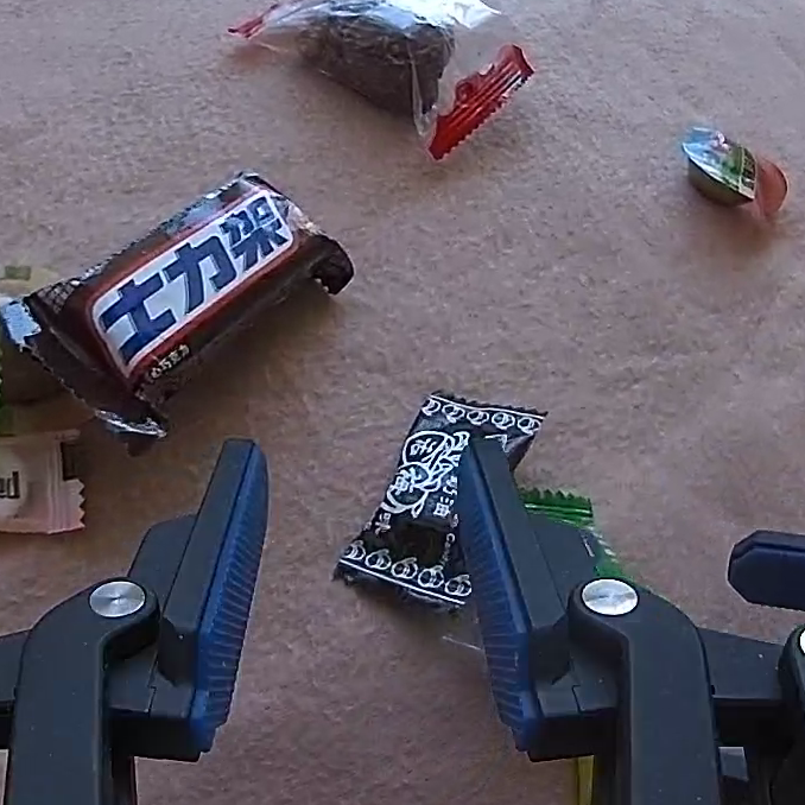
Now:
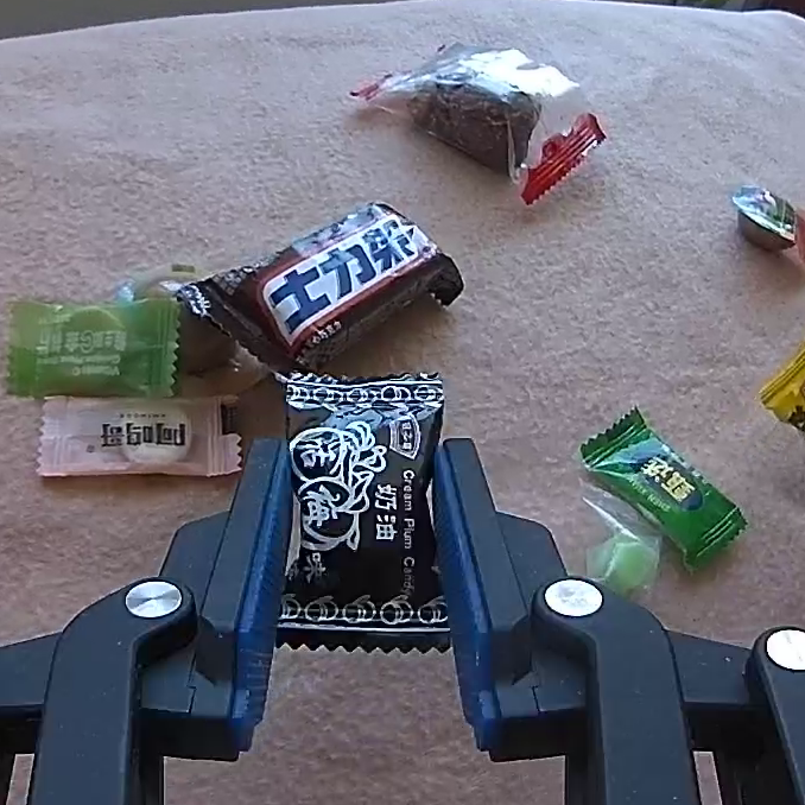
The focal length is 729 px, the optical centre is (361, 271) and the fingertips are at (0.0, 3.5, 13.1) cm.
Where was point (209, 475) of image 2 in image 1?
[49, 531]
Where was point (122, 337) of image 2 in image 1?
out of view
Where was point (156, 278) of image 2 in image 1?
out of view
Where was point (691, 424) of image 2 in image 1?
[631, 430]
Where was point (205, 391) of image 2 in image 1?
[42, 426]
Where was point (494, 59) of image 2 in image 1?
out of view
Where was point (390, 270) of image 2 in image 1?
[254, 267]
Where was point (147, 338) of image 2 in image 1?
out of view
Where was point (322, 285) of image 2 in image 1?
[166, 297]
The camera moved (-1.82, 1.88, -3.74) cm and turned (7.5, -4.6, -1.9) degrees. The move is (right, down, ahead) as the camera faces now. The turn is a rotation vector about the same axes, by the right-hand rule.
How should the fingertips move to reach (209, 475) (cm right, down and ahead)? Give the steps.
Same point in image 1: (49, 531)
Lens distortion: too large to triangulate
Estimated depth ≈ 16.3 cm
Right of the camera ≈ -3.6 cm
Down from the camera ≈ 4.8 cm
From the fingertips = (right, down, depth) − fingertips = (-3.6, 4.8, 16.3) − (0.0, 3.5, 13.1) = (-3.6, 1.3, 3.2) cm
Would the fingertips close on that exact spot? no
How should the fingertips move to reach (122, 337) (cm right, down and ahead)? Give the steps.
Same point in image 1: out of view, so can't triangulate
Estimated depth ≈ 17.0 cm
Right of the camera ≈ -5.8 cm
Down from the camera ≈ 1.6 cm
From the fingertips = (right, down, depth) − fingertips = (-5.8, 1.6, 17.0) − (0.0, 3.5, 13.1) = (-5.8, -1.9, 3.9) cm
Would the fingertips close on that exact spot? no
